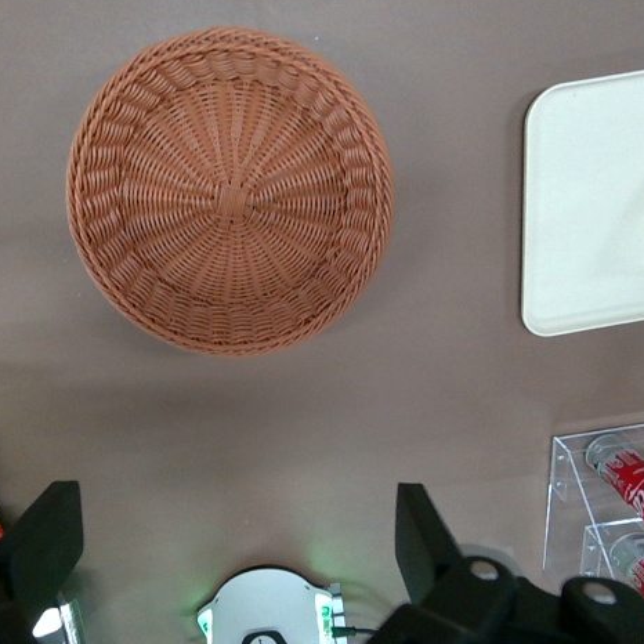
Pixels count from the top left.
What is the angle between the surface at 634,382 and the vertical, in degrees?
90
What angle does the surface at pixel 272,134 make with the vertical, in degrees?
90
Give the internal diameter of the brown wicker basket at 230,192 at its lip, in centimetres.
27.3
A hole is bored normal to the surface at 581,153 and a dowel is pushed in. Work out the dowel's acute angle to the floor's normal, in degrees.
0
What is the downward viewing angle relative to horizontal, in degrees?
66
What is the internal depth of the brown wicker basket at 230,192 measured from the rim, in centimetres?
4.5
